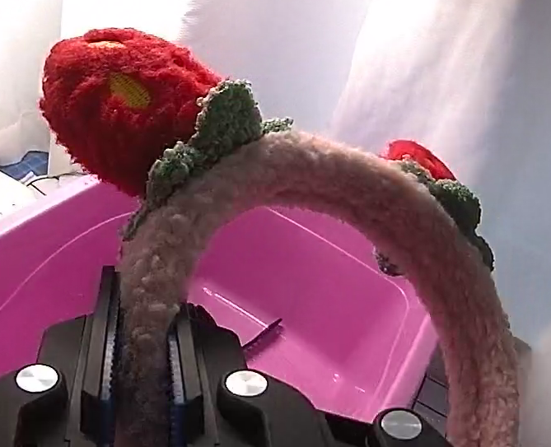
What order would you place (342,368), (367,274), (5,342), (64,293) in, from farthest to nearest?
(342,368) → (367,274) → (64,293) → (5,342)

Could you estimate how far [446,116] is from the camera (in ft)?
1.15

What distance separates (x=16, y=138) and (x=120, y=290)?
0.57 m

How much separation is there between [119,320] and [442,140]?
1.044 ft

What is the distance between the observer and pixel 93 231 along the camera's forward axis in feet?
1.16

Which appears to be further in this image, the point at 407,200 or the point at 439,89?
the point at 439,89

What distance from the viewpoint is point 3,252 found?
280mm

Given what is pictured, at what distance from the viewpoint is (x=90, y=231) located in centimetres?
34.9

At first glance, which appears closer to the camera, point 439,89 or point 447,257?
point 447,257

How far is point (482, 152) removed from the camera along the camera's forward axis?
0.35 metres

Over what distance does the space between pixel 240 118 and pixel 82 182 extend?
25.4 centimetres

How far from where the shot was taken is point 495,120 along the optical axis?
337mm

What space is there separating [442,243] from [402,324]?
0.962 feet

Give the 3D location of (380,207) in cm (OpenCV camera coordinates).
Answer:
(2.5, -0.3, 11.8)

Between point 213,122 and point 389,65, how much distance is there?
0.955 ft

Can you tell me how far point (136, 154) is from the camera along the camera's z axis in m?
0.11

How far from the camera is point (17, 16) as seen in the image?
1.533ft

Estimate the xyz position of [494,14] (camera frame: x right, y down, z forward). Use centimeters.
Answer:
(15.3, -12.7, 29.2)

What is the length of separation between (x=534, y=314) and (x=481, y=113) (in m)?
0.22

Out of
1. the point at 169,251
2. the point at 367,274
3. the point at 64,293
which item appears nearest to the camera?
the point at 169,251

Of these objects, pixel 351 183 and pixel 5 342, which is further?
pixel 5 342

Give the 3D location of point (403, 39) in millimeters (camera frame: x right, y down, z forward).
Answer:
(99, -127, 343)

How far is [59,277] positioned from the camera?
341mm
